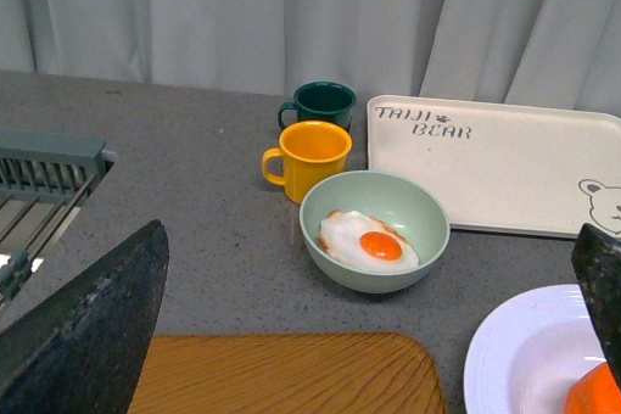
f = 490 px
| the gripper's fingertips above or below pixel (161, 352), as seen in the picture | above |
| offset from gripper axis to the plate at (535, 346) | 156 mm to the right, 253 mm down |
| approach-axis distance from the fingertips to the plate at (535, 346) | 169 mm |
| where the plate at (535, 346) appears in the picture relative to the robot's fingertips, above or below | below |
